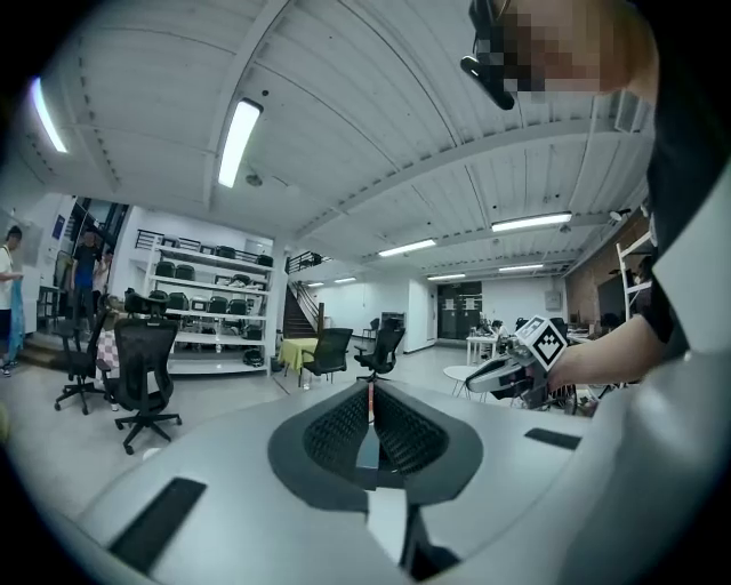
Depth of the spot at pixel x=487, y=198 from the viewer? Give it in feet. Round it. 7 ft.
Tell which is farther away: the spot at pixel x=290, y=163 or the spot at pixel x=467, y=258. The spot at pixel x=467, y=258.
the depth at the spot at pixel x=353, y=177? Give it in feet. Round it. 7 ft.
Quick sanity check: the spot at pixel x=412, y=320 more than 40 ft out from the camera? No.
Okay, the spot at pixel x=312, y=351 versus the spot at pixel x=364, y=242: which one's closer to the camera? The spot at pixel x=312, y=351.
